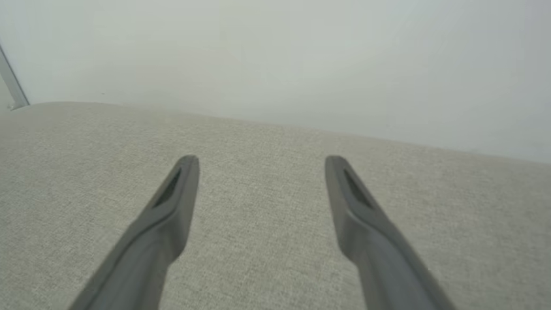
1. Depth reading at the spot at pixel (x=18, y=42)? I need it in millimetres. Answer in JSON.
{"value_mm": 747}
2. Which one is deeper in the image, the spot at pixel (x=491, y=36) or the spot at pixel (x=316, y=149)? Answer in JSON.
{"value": "spot at pixel (x=491, y=36)"}
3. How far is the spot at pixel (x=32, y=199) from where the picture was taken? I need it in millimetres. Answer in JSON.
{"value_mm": 293}
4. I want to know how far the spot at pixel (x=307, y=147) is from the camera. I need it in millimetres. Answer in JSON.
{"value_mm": 354}
